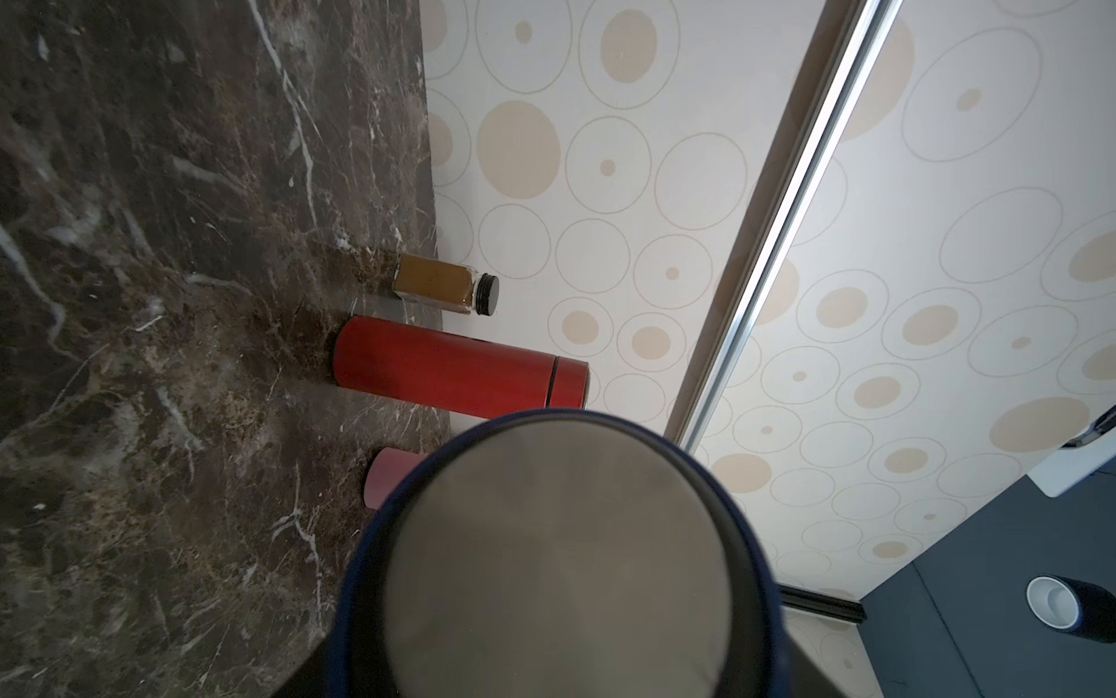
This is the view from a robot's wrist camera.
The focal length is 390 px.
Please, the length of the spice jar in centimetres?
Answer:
11.2cm
